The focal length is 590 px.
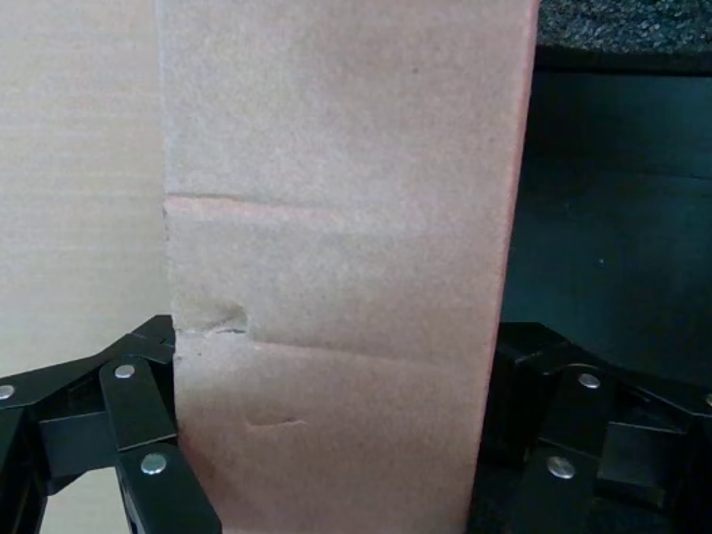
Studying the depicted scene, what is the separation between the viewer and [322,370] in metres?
0.109

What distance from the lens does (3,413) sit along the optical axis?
10.3 cm

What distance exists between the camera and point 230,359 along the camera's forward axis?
0.359 ft

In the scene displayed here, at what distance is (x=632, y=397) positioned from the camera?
124 mm

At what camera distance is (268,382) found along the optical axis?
11.1cm
